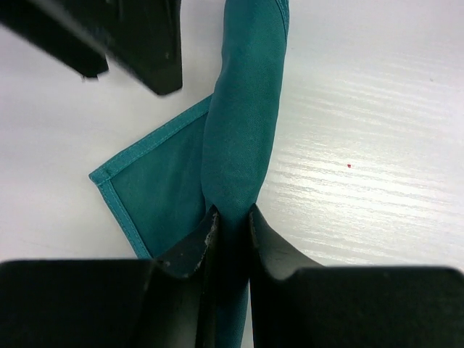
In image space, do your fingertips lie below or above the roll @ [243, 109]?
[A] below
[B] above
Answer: [A] below
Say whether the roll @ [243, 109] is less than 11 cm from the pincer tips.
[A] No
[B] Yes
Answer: [B] Yes
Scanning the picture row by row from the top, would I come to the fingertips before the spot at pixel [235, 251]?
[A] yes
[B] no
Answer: [A] yes
